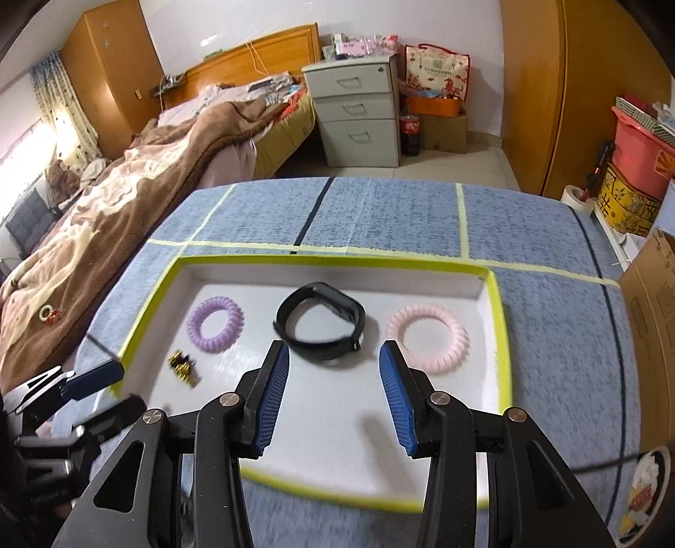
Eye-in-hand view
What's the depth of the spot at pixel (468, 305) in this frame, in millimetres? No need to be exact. 182 mm
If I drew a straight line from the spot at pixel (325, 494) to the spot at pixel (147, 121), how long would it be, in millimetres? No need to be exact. 2491 mm
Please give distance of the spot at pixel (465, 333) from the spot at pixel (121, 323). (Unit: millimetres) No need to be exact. 346 mm
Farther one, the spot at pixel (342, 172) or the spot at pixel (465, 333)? the spot at pixel (342, 172)
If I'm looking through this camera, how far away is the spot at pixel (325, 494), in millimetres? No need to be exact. 95 mm
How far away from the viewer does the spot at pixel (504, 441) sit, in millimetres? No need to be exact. 57 mm
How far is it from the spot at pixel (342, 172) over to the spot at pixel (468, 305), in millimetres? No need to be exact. 1264 mm
